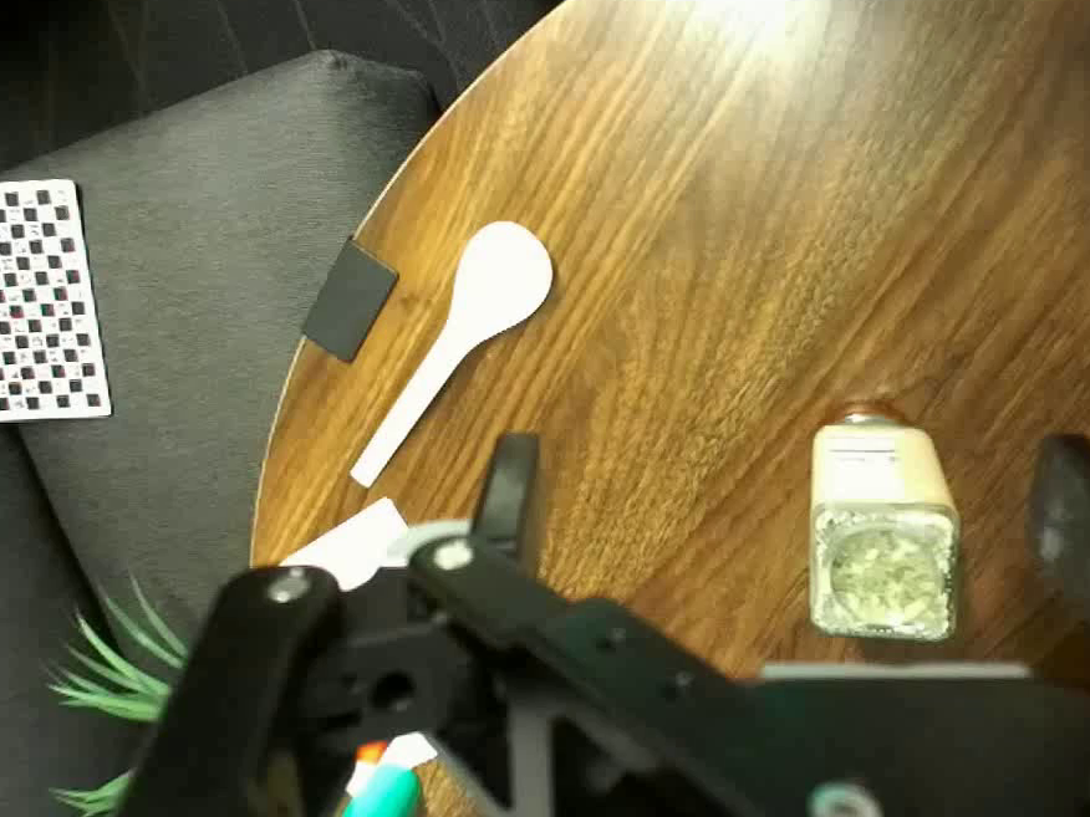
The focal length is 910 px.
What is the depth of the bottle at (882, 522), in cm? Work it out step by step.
True size ≈ 4.1 cm
Opposite edges: (810, 522), (957, 522)
Size in pixels = 957 - 810 = 147 px
Distance from the camera = focal length * true size / size in pixels = 910 * 4.1 / 147 = 25.4 cm
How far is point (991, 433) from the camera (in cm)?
35.5
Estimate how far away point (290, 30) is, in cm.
140.9
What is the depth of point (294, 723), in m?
0.089
